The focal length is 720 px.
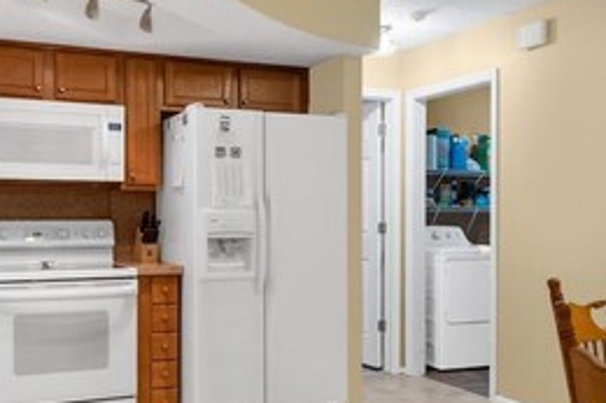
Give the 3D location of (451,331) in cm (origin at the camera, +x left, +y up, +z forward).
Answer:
(-107, -96, 535)

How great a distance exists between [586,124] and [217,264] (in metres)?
2.13

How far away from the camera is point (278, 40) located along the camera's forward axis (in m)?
3.85

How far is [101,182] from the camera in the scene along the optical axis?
13.2 ft

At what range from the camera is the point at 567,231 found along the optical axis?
4120 millimetres

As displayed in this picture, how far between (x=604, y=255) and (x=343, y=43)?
1.78 metres

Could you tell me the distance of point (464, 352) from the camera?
17.8ft

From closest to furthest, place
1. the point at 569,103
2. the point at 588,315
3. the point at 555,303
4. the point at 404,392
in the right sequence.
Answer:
1. the point at 555,303
2. the point at 588,315
3. the point at 569,103
4. the point at 404,392

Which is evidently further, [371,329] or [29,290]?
[371,329]

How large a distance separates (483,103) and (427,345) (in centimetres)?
250

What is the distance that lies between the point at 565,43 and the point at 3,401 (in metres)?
3.54

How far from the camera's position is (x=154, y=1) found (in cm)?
320

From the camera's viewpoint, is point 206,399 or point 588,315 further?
point 206,399

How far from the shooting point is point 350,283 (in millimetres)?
4237

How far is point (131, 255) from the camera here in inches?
171

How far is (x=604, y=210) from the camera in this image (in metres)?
3.92

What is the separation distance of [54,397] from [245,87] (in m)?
2.08

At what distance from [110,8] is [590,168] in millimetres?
2640

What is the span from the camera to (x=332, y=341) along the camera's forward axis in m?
4.07

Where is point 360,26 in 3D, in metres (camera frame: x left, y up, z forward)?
(-0.30, 0.94, 3.94)

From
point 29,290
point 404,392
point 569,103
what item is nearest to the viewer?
point 29,290

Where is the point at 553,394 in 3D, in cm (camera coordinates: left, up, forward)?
(-140, -109, 415)

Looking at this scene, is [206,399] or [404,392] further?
[404,392]
